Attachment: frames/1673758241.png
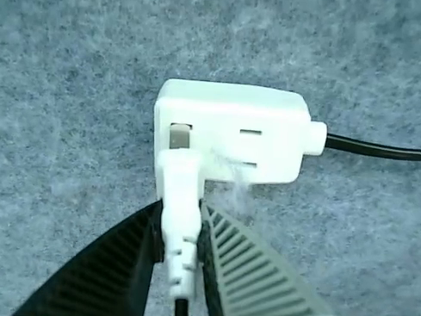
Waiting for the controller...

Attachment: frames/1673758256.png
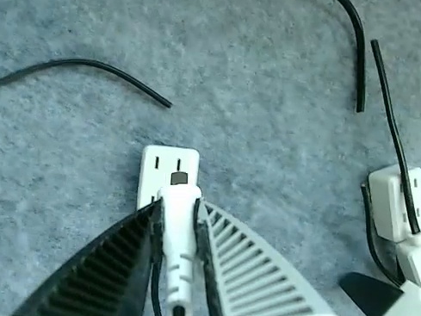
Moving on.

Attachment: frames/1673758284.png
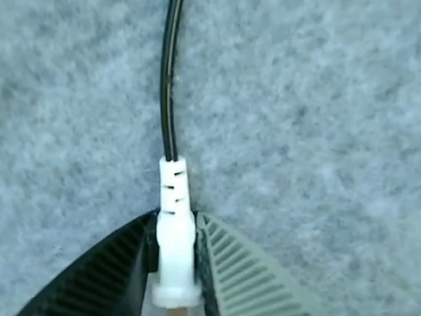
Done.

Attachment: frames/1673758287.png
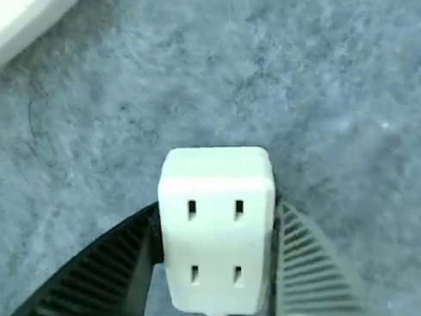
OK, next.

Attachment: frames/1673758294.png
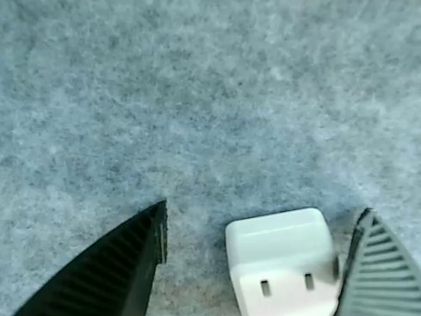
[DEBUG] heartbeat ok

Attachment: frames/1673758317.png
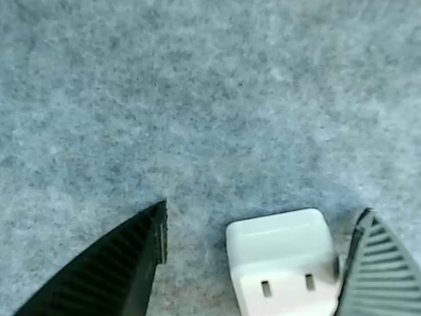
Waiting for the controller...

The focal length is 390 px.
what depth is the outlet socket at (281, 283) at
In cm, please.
The outlet socket at (281, 283) sits about 10.8 cm away.

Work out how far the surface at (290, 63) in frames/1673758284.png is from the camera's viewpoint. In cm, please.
It's 9.2 cm away.

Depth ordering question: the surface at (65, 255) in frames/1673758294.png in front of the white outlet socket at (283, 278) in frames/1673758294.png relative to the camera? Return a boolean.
False

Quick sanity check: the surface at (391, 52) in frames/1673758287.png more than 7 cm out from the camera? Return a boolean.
True

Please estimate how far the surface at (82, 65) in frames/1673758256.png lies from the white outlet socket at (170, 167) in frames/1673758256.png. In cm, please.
7.4 cm or so.

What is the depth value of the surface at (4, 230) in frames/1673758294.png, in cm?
Looks like 12.2 cm.

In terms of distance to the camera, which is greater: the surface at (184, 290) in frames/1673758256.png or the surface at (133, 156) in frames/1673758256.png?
The surface at (133, 156) in frames/1673758256.png.

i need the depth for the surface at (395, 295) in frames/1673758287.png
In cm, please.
14.5 cm, roughly.

